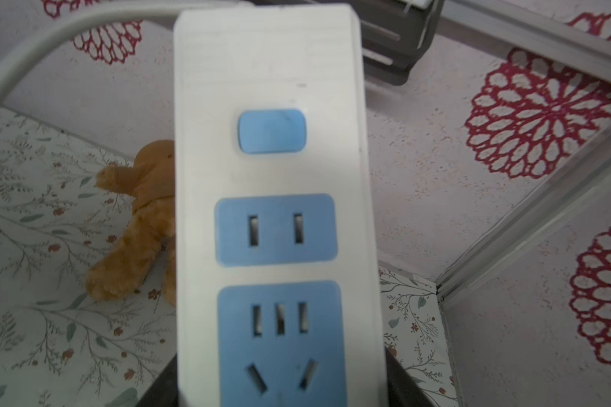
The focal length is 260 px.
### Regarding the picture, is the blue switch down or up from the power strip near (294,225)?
up

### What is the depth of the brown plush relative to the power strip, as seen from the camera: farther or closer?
farther

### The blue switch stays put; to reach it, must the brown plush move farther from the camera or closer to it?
closer

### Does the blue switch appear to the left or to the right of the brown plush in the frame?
right

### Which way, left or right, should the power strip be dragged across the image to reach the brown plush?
left

